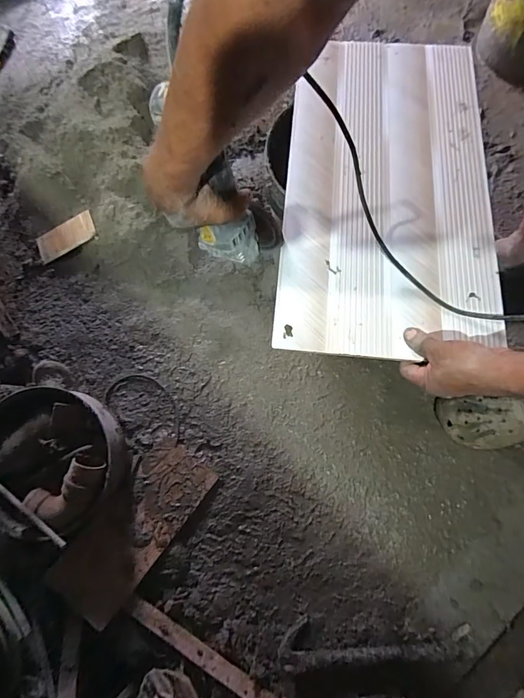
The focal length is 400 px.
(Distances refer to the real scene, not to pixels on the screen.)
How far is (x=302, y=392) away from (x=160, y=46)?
3.734 feet

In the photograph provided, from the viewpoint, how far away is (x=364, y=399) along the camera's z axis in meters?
0.860

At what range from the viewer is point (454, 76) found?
0.702m

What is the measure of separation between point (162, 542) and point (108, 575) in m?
0.114

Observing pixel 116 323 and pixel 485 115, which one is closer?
pixel 116 323

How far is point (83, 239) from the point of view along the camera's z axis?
964 mm

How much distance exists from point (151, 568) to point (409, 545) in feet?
1.641

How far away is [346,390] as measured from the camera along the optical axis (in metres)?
0.862

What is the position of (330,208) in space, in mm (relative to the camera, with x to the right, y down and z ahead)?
(102, -209, 606)

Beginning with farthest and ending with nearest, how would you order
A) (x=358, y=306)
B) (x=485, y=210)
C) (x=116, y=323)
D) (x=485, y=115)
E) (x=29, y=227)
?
(x=485, y=115)
(x=29, y=227)
(x=116, y=323)
(x=485, y=210)
(x=358, y=306)

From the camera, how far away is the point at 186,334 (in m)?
0.912

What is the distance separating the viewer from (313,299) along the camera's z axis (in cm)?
54.4

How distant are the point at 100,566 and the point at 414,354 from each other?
68.4 cm

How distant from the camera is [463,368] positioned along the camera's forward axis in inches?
16.91

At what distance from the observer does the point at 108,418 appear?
0.779 m

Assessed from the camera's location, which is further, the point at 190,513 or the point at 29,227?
the point at 29,227

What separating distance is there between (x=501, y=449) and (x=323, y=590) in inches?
17.90

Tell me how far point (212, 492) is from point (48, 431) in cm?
33.4

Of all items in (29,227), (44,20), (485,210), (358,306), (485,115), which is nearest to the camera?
(358,306)

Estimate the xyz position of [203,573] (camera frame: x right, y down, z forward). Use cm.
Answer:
(-11.4, 43.5, 75.8)

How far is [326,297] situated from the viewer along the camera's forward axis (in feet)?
1.793

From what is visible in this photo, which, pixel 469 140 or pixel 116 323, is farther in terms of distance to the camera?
pixel 116 323

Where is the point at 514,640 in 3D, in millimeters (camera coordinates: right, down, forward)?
(473, 548, 745)
